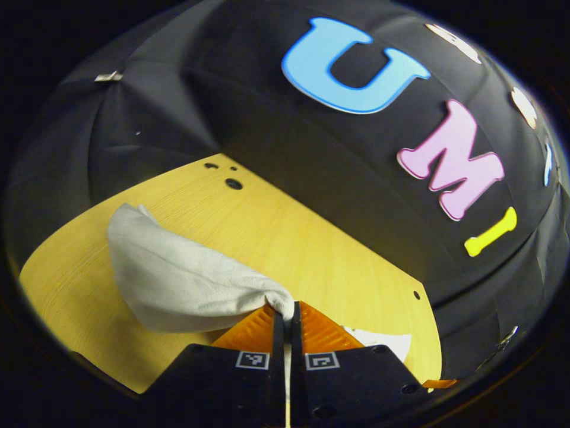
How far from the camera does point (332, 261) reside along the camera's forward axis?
0.48 metres

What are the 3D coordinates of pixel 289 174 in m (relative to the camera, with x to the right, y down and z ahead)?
(0.014, -0.141, 0.587)

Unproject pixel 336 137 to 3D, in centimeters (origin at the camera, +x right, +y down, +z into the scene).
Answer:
(12.7, -21.8, 42.6)

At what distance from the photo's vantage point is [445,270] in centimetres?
58.7

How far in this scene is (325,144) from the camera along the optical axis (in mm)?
455

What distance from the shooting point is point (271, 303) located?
0.12 metres

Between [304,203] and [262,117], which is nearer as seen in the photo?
[262,117]

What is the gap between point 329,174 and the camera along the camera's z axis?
1.707 feet

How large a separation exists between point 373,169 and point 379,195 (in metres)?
0.09

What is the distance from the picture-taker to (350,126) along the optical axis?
0.39 meters

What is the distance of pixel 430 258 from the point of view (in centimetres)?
57.7

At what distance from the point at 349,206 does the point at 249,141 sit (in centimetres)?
39.1

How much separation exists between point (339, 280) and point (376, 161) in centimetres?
35.1

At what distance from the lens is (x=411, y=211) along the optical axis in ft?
1.59

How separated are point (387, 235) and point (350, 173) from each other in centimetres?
29.2

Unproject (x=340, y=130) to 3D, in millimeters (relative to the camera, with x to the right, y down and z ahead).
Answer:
(134, -231, 408)

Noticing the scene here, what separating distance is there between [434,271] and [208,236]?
2.903ft

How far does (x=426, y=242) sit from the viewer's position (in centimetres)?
53.4

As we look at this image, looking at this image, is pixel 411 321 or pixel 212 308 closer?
pixel 212 308

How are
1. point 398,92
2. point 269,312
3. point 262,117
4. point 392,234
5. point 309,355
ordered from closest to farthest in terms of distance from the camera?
point 309,355 < point 269,312 < point 398,92 < point 262,117 < point 392,234

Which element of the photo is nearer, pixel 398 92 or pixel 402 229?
pixel 398 92

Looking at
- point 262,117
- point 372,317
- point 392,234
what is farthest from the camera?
point 392,234

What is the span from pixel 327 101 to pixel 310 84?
0.203 feet
